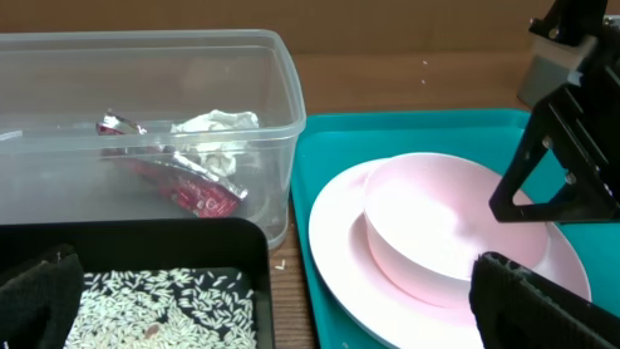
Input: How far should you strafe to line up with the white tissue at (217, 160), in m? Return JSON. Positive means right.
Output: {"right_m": -0.037}
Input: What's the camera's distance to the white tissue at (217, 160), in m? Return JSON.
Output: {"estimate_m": 0.254}
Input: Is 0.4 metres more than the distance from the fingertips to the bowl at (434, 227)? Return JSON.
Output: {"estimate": true}
